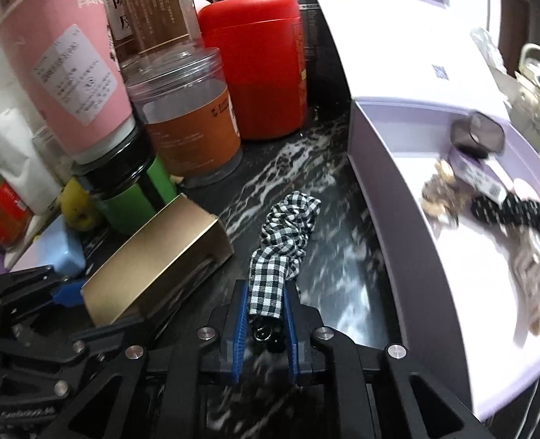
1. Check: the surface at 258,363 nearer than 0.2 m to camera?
yes
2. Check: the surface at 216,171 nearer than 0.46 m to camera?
yes
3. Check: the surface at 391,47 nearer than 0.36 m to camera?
yes
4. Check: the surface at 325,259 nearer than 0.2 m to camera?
yes
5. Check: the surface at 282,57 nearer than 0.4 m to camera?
yes
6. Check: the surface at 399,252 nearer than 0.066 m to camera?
no
